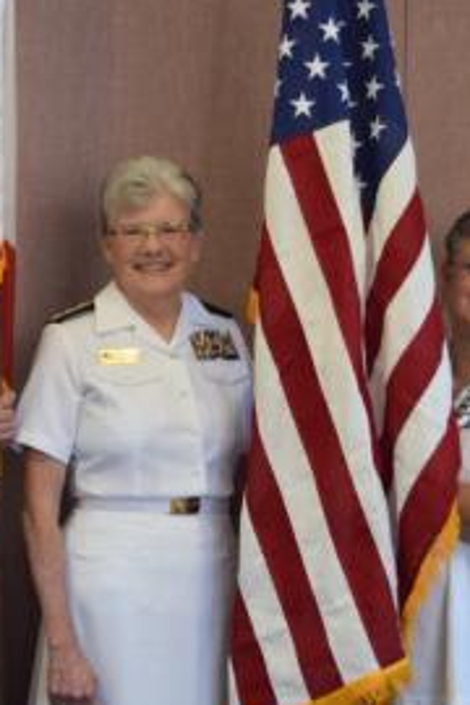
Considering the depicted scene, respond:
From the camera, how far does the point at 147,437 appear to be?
123 inches

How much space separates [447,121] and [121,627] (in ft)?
4.57

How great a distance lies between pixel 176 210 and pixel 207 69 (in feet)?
2.52

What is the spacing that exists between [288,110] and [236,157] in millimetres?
639

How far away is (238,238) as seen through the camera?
151 inches

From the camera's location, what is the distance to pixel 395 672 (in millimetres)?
2991

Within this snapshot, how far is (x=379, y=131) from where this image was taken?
325cm

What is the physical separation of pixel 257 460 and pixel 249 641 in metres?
0.33

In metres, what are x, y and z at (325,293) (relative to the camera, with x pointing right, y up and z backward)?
(0.16, 0.11, -3.13)

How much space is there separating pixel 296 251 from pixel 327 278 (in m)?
0.08

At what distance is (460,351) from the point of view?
10.9 ft

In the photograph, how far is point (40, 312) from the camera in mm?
3693

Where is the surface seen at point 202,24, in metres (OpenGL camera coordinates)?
(-0.07, 0.73, -3.84)

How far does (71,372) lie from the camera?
3.14 metres

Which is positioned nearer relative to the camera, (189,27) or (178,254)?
(178,254)

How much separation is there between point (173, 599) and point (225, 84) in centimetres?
127

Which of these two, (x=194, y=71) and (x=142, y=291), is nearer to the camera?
(x=142, y=291)

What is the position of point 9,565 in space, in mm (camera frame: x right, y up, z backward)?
(-486, -458, -3676)

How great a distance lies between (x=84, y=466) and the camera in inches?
124

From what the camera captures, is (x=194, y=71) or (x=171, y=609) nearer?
(x=171, y=609)

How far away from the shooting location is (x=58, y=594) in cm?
309
